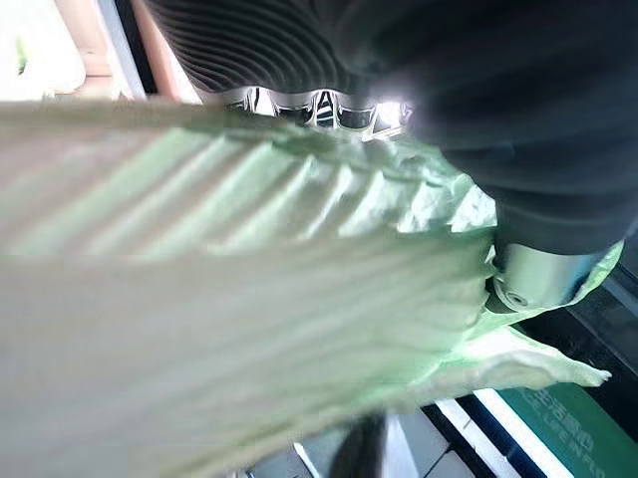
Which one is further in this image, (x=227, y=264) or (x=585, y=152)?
(x=227, y=264)

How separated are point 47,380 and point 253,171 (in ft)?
0.234

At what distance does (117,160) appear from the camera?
0.299ft

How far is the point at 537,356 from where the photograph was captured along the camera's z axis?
0.112 m

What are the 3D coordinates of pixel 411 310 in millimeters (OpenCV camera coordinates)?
(25, 16, 93)

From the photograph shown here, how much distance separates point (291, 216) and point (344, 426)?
5.8 cm

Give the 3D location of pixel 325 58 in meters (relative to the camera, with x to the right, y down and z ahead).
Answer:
(0.000, -0.048, 0.076)

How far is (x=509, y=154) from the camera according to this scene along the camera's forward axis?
62 millimetres

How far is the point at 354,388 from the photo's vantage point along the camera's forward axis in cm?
7.6

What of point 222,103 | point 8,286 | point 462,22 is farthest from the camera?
point 222,103

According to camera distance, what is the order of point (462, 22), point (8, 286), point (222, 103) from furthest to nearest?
point (222, 103) > point (8, 286) > point (462, 22)

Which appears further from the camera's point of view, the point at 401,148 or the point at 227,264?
the point at 401,148

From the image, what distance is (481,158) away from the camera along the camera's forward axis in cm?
6.6

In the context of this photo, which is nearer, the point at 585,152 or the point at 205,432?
the point at 585,152

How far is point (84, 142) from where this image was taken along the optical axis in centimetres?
9.1

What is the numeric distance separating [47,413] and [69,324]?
1.8 cm

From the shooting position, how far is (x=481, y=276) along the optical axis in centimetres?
10.4

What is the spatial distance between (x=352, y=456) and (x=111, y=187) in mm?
95

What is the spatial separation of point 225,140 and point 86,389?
0.244 ft

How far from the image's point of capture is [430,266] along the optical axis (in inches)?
3.88

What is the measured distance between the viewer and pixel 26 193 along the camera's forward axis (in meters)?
0.082

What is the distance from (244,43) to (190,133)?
0.115 ft

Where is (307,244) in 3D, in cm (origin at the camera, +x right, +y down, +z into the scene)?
(-0.5, -0.4, 9.2)
